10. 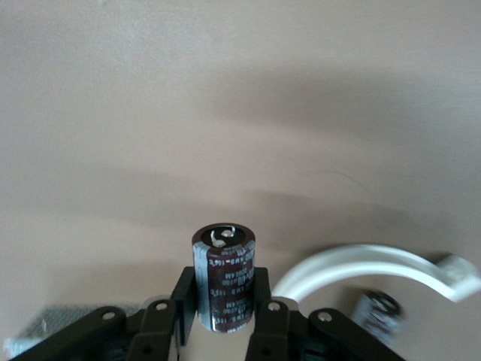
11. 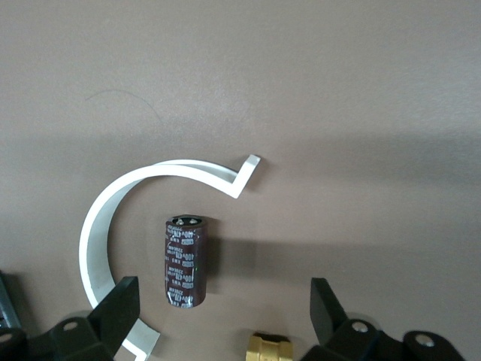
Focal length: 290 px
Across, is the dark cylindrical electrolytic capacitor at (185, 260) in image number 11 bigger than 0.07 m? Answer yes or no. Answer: No
